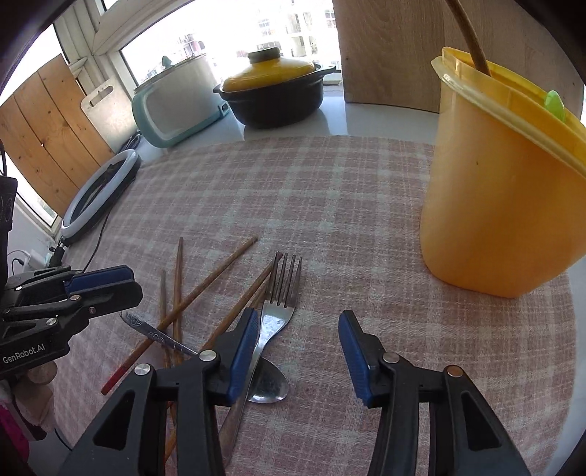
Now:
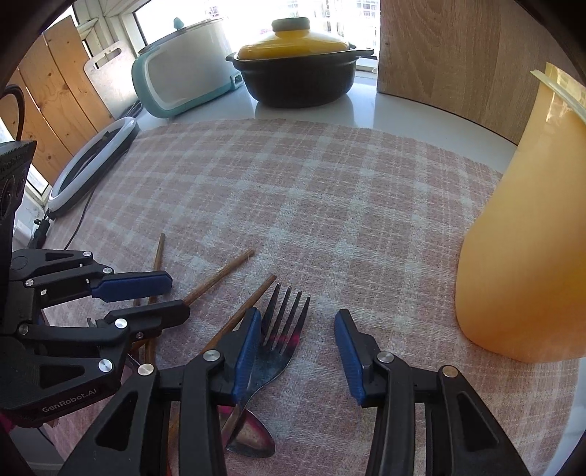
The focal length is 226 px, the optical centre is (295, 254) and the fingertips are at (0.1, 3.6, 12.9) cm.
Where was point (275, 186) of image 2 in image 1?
[268, 190]
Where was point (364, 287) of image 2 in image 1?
[344, 250]
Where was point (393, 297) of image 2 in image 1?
[368, 254]
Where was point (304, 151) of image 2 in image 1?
[288, 160]
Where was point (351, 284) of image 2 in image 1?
[334, 249]
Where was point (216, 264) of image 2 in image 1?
[228, 252]
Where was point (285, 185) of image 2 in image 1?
[276, 188]
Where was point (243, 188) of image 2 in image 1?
[242, 195]
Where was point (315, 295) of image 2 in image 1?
[307, 261]
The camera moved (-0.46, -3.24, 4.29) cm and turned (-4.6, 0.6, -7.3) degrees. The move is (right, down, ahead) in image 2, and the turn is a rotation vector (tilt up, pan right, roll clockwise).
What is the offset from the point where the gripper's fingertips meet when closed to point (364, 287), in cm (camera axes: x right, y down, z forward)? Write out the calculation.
Match in image 1: (344, 250)
Lens distortion: small
With the camera's turn undone = (344, 250) rotated by (4.6, -0.6, 7.3) degrees = (343, 238)
Shift in y = 238 - 287 = -49 px
Pixels from centre = 238 - 254 = -16 px
Depth = (focal length * move down - pixels from centre * move ahead) / shift = (226 * (-3.24) - (-16) * 4.29) / (-49) = (-732.24 - (-68.64)) / (-49) = -663.6 / (-49) = 13.5 cm
Right of the camera ~ 4.4 cm
Down from the camera ~ 2.1 cm
From the fingertips = (right, down, depth) - fingertips = (4.4, 2.1, 13.5) - (0.1, 3.6, 12.9) = (4.3, -1.5, 0.6) cm
Would closing now pinch that exact spot? maybe
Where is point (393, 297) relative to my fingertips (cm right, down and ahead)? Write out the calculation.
Match in image 1: (368, 254)
Lens distortion: small
With the camera's turn undone = (368, 254) rotated by (4.6, -0.6, 7.3) degrees = (366, 245)
Shift in y = 245 - 297 = -52 px
Pixels from centre = 245 - 254 = -9 px
Depth = (focal length * move down - pixels from centre * move ahead) / shift = (226 * (-3.24) - (-9) * 4.29) / (-52) = (-732.24 - (-38.61)) / (-52) = -693.63 / (-52) = 13.3 cm
Right of the camera ~ 6.3 cm
Down from the camera ~ 2.7 cm
From the fingertips = (right, down, depth) - fingertips = (6.3, 2.7, 13.3) - (0.1, 3.6, 12.9) = (6.2, -0.9, 0.4) cm
Would closing now pinch that exact spot? no
